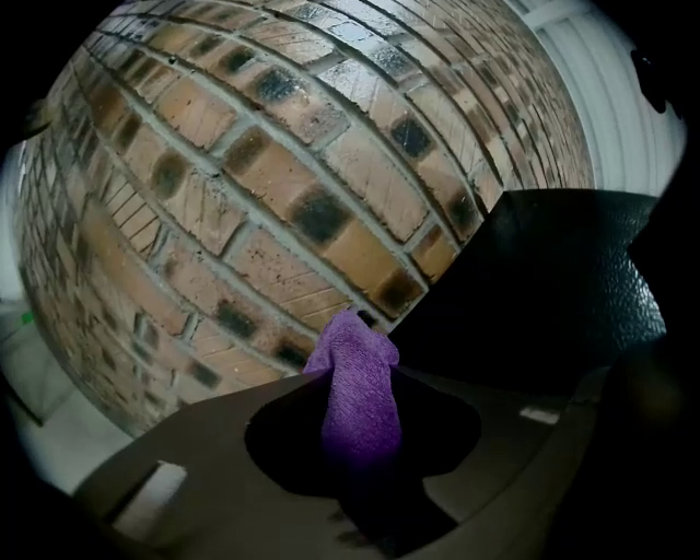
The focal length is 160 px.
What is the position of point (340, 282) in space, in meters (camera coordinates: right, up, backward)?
(-0.014, -0.002, -0.153)

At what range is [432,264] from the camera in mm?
172

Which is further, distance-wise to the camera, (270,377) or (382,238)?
(270,377)

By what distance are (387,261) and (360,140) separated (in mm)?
115

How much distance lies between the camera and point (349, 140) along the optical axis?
0.382 feet

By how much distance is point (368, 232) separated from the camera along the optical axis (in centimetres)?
14.5

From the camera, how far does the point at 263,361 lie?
0.161m

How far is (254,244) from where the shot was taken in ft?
0.410

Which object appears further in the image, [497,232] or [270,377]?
[270,377]

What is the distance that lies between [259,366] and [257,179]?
0.629 feet

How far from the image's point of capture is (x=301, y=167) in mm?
116

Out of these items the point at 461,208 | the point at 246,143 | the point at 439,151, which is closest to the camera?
the point at 246,143

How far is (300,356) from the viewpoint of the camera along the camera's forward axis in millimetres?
168

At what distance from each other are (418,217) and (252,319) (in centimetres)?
19.3

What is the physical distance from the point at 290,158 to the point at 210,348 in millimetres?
209

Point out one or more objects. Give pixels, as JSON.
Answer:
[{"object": "cloth", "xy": [356, 382]}]

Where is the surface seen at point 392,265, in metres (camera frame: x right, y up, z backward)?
(0.036, 0.015, -0.160)

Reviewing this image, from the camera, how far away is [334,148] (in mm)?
116
